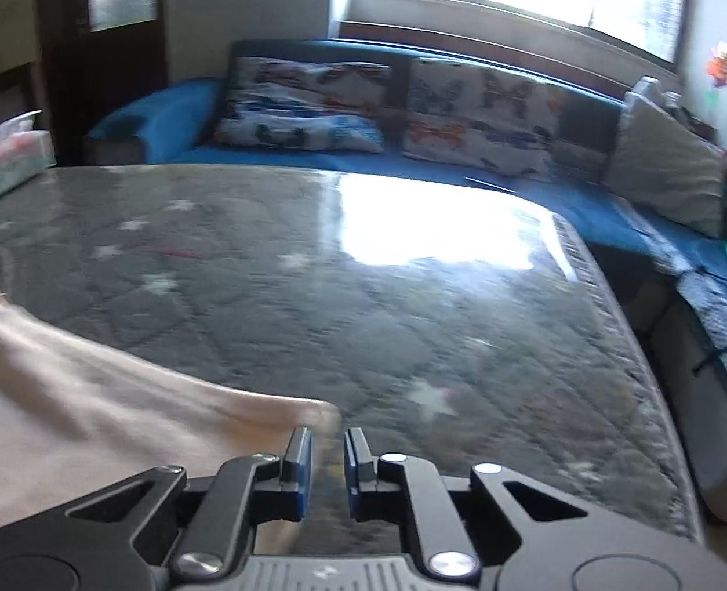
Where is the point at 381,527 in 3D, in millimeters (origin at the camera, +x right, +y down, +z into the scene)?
(9, 96, 161)

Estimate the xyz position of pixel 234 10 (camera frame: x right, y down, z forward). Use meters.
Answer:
(-0.522, -1.262, 1.520)

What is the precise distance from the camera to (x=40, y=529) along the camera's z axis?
48 millimetres

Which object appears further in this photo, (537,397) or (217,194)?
(217,194)

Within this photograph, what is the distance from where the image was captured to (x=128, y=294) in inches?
10.33

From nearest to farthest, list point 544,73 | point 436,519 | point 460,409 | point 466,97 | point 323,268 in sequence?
1. point 436,519
2. point 460,409
3. point 323,268
4. point 466,97
5. point 544,73

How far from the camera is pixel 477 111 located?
4.941 ft

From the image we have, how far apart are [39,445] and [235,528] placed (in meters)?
0.172

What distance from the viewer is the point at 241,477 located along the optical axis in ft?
0.263

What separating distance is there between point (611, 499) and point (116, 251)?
1.235 ft

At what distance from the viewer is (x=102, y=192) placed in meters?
0.388

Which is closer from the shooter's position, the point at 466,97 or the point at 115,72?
the point at 466,97

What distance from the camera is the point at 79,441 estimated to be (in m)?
0.165

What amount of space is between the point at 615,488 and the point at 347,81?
1.624 metres

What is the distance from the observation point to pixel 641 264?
3.847 ft

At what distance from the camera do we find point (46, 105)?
5.818 feet

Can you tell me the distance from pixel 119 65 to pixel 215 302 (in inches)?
90.29

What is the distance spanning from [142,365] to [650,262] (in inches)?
55.93

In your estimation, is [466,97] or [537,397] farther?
[466,97]

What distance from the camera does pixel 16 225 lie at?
0.333 meters

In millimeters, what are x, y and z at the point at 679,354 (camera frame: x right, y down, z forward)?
(1004, 157, 1080)

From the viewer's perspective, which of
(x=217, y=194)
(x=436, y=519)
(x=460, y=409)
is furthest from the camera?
(x=217, y=194)

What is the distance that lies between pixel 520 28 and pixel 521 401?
243.7cm
